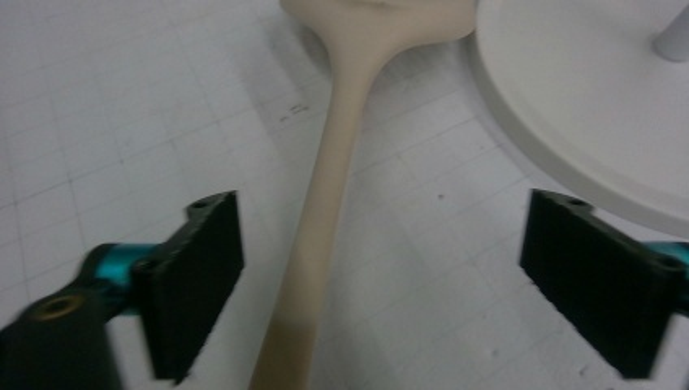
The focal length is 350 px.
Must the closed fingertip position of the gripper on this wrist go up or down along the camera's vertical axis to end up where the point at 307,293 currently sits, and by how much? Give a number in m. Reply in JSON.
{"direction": "down", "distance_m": 0.021}

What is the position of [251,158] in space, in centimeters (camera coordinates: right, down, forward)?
(-4.4, -1.7, 16.8)

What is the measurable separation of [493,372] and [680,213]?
0.104 meters

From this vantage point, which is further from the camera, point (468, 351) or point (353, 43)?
point (353, 43)

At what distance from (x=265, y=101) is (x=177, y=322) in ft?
0.458

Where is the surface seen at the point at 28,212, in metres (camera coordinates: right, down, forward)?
(-0.140, 0.008, 0.155)

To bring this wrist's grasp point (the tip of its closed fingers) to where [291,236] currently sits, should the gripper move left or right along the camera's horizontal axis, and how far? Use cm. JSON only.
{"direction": "left", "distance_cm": 3.1}

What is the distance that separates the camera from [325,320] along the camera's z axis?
0.137 m

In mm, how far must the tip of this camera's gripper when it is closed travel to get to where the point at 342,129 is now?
41

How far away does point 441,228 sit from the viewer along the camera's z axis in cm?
15.4

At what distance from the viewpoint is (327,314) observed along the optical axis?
0.138 m

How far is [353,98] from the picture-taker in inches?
5.65

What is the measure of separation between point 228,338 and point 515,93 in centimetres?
17.0

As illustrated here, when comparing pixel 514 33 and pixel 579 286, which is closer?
pixel 579 286

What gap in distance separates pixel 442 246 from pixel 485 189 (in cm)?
3.6

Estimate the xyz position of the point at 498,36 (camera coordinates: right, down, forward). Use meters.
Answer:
(0.083, -0.085, 0.189)

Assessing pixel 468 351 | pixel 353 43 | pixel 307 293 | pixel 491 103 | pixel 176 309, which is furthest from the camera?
pixel 491 103

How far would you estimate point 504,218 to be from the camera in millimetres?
157

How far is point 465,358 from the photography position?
0.434ft

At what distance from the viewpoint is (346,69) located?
150mm

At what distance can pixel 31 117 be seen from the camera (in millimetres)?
177

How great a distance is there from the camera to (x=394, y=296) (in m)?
0.142

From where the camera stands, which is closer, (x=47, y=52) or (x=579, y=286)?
(x=579, y=286)

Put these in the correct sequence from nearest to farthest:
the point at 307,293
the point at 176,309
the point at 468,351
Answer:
the point at 176,309 → the point at 307,293 → the point at 468,351

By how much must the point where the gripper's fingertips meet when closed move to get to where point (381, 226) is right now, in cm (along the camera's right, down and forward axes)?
(0.7, 0.7, 4.2)

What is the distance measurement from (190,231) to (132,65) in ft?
0.548

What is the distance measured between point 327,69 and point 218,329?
0.457ft
